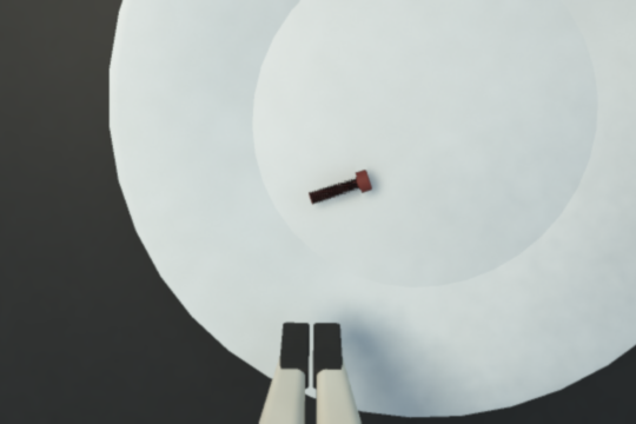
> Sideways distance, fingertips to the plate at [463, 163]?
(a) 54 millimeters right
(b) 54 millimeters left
(a) 54 millimeters right
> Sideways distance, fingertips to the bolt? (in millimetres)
11 millimeters right
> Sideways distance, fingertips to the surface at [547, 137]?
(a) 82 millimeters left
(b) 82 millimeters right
(b) 82 millimeters right
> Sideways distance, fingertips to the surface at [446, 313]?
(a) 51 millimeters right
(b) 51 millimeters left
(a) 51 millimeters right
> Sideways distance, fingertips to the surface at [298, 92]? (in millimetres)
5 millimeters left
